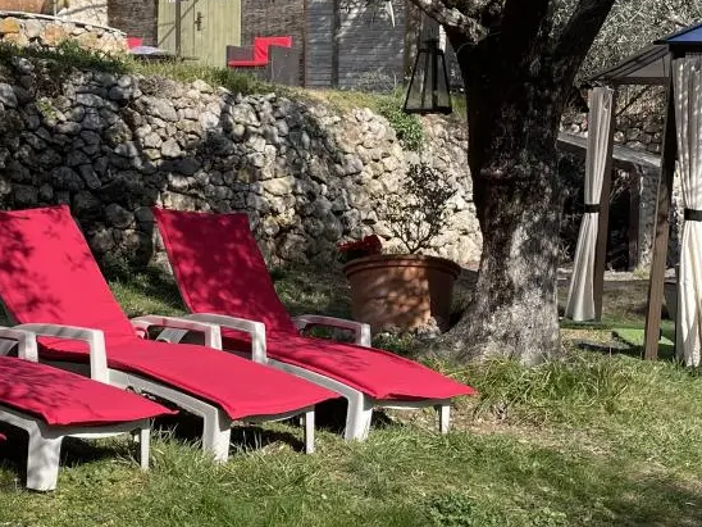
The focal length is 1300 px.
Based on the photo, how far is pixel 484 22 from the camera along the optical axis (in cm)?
812

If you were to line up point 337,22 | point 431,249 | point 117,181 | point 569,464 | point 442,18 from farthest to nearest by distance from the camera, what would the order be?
1. point 337,22
2. point 431,249
3. point 117,181
4. point 442,18
5. point 569,464

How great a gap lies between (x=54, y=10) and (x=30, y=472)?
1035 cm

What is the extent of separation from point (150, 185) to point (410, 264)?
10.5ft

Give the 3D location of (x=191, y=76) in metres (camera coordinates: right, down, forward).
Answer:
(-1.57, -1.83, 12.88)

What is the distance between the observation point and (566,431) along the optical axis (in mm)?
6716

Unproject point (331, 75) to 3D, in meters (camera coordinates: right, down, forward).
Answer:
(-0.34, -3.11, 21.88)

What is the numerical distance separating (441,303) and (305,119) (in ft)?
13.7

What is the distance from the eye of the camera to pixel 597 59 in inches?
591

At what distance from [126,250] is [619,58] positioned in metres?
6.15

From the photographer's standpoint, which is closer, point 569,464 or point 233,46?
point 569,464

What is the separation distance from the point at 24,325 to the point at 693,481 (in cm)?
313

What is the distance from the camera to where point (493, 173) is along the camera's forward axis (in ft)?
27.6

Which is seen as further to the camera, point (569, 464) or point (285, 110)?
point (285, 110)

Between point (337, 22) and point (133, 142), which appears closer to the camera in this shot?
point (133, 142)

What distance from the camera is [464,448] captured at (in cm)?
607

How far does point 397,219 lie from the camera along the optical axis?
14228mm

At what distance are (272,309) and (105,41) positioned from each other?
22.4 ft

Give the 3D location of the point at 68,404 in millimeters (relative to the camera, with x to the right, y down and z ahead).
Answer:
(-1034, 515, 4716)

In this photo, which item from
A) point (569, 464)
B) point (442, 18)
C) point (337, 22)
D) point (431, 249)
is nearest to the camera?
point (569, 464)

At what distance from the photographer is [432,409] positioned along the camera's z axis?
23.0ft

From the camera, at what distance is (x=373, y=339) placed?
937 cm

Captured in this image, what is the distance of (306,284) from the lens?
1246 centimetres
